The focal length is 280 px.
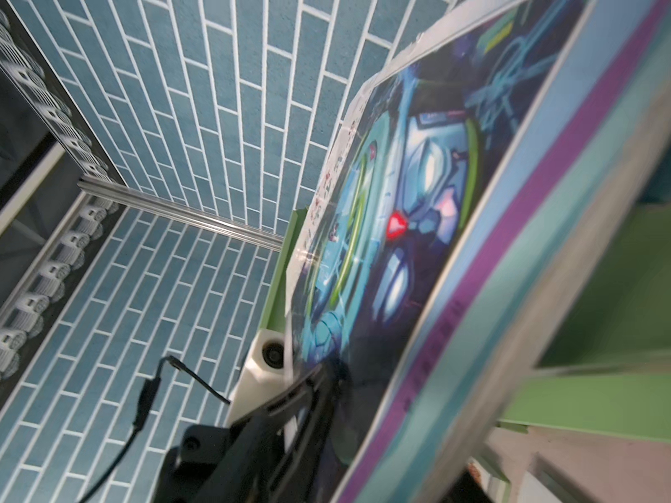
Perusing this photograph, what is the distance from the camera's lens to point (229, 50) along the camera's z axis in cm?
41.3

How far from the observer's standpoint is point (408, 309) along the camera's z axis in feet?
0.26

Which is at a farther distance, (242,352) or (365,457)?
(242,352)

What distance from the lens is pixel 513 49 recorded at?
7.5 cm

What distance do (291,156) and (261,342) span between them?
0.45m

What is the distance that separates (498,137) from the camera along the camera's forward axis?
0.07 meters

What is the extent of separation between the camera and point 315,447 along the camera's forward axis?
0.09 meters

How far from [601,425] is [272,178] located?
60.5 cm

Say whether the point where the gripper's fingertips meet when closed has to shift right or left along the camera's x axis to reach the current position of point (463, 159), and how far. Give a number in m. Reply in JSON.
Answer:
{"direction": "right", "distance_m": 0.036}

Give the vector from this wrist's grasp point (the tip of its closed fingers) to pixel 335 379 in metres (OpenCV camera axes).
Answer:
(0.001, -0.011, 0.009)

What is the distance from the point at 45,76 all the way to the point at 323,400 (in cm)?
74.4

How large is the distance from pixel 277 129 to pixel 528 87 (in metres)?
0.50

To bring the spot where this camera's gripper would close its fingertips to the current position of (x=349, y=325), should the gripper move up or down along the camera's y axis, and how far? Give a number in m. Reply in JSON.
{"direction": "up", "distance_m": 0.027}

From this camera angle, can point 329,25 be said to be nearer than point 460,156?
No

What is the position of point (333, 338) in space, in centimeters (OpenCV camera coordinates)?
(-0.1, 3.5, 12.0)

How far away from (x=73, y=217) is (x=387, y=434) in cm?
97.9

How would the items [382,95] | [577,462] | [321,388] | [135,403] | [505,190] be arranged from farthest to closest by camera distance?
[135,403]
[577,462]
[382,95]
[321,388]
[505,190]

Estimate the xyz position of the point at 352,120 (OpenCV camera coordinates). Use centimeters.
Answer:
(1.1, -8.1, 19.2)

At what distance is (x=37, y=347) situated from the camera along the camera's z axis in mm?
612

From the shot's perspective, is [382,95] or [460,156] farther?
[382,95]

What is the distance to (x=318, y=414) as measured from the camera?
92 millimetres

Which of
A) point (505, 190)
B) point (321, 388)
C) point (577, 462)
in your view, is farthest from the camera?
point (577, 462)

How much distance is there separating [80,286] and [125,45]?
0.54m

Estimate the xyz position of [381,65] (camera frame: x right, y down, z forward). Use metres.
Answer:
(0.061, -0.233, 0.392)

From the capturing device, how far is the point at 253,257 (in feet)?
2.70

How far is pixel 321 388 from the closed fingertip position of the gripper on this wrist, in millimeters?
11

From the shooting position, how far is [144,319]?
68.7 cm
